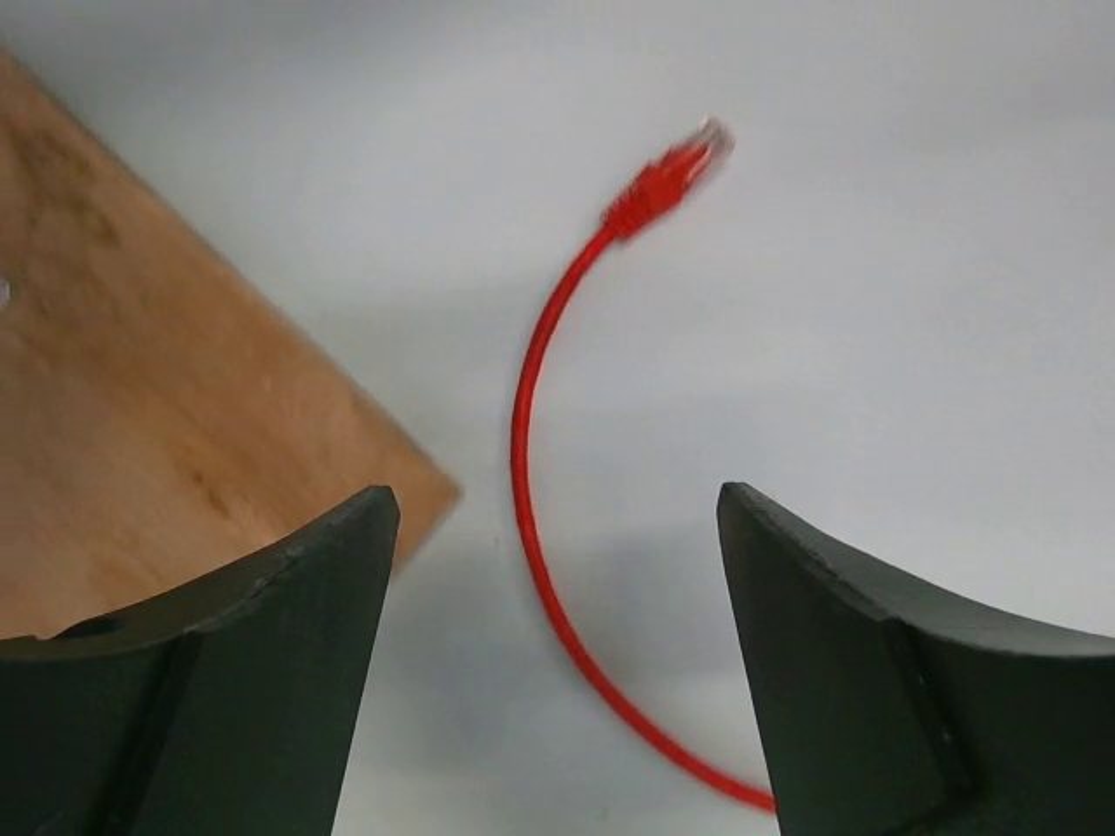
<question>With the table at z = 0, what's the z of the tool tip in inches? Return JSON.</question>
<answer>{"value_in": 2.4}</answer>
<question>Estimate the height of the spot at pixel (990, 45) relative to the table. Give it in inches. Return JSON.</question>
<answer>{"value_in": 0.0}</answer>
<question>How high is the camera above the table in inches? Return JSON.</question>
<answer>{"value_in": 8.2}</answer>
